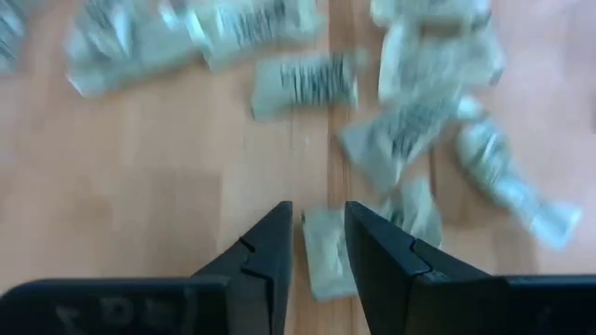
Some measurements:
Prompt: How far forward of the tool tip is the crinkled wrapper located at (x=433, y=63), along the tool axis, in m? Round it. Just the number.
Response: 0.04

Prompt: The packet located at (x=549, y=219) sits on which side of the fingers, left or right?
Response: right

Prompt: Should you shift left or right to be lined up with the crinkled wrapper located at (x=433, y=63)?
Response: right

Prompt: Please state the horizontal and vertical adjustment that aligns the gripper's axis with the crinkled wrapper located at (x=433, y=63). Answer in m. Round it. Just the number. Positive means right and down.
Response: [0.05, -0.05]

